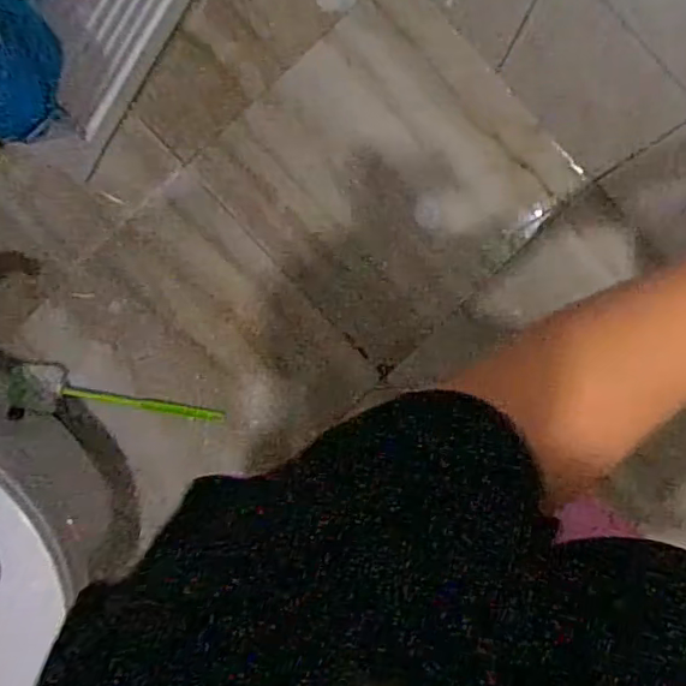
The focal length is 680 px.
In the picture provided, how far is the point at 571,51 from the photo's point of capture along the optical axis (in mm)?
1092

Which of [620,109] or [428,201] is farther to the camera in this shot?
[428,201]

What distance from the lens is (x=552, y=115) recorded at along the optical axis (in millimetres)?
1157

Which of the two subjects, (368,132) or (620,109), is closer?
(620,109)

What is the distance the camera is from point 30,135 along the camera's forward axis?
0.96 metres

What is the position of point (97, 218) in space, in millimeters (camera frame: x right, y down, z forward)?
(-398, -203, 1137)

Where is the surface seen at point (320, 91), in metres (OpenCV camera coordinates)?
(-0.039, -0.436, 1.199)

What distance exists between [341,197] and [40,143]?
0.50 m

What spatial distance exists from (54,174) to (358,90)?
0.53 meters

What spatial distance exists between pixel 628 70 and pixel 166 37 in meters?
0.75

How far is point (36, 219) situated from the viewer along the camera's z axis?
3.522 feet

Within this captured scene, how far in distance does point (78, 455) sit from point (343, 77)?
762 mm

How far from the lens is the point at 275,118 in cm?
119.0

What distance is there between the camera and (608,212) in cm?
113.4

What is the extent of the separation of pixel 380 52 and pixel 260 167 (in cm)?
28.9

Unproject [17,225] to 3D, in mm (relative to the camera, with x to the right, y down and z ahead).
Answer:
(-487, -176, 1053)

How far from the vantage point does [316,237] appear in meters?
1.25

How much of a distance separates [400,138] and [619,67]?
0.38 m

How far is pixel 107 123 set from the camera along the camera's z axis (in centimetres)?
111.9

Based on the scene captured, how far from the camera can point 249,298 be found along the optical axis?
1262 mm
